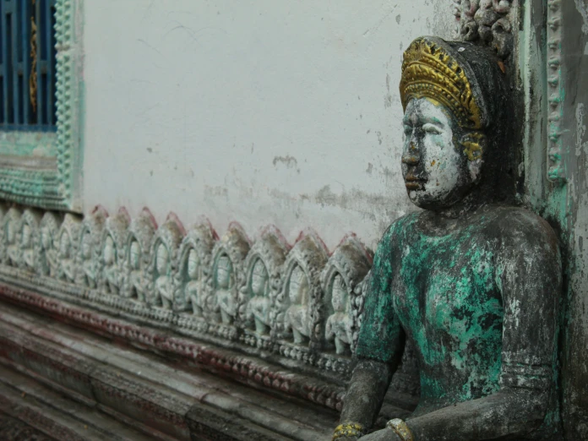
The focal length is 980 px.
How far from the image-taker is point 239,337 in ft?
11.3

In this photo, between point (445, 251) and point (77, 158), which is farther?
point (77, 158)

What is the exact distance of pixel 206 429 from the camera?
333 centimetres

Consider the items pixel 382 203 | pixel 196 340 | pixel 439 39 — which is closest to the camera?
pixel 439 39

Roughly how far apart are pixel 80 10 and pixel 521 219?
2.86m

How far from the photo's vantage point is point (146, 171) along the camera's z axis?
408 centimetres

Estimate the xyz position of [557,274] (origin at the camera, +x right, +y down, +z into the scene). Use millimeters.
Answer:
(578, 118, 2153)

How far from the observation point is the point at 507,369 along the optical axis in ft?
6.96

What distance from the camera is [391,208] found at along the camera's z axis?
286 cm

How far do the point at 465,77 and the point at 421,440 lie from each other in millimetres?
814

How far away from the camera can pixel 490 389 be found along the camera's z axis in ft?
7.41

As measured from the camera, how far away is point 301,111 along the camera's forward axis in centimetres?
321

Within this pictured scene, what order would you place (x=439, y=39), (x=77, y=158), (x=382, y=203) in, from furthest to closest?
(x=77, y=158) > (x=382, y=203) > (x=439, y=39)

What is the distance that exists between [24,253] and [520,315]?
3.34m

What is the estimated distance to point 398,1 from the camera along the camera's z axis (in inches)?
110

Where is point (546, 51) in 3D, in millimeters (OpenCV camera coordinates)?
(586, -392, 2278)

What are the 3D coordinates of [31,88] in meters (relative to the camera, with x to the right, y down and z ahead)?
(-1.33, -0.67, 4.95)

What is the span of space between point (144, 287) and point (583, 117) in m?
2.24

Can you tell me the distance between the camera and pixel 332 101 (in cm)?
307

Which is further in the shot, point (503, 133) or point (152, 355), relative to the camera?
point (152, 355)

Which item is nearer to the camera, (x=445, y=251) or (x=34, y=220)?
(x=445, y=251)

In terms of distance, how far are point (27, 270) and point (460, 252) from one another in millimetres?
3134

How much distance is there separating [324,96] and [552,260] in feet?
3.83
